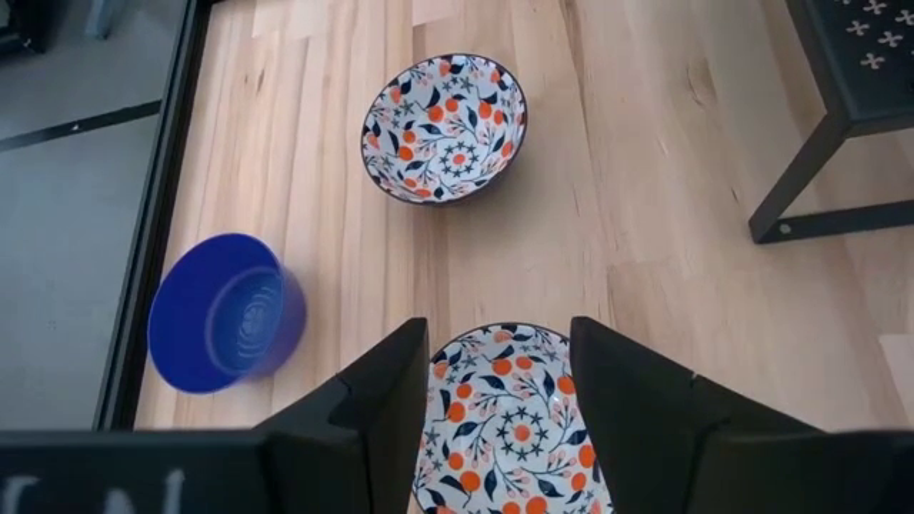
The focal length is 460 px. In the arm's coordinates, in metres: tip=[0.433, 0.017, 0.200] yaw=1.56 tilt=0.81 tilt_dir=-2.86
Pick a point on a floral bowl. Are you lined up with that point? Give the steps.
Floral bowl: at (510, 420)
Going straight down, the gripper lands at: (574, 419)
Error right in the picture ~ -0.039 m
Error up in the picture ~ 0.000 m
Picture right, in the arm's axes = (cos(yaw), sin(yaw)) = (cos(1.56), sin(1.56)) = (0.011, 1.000)
Picture up, in the arm's axes = (-sin(yaw), cos(yaw)) = (-1.000, 0.011)
Move = error right * picture right + error up * picture up = -0.039 * (0.011, 1.000) + 0.000 * (-1.000, 0.011) = (0.000, -0.039) m
New position = tip + move = (0.433, 0.017) + (0.000, -0.039) = (0.433, -0.022) m
Distance to move = sqrt(0.000**2 + (-0.039)**2) = 0.039 m
Lined up (within 0.02 m)? 0.039 >= 0.02, so no
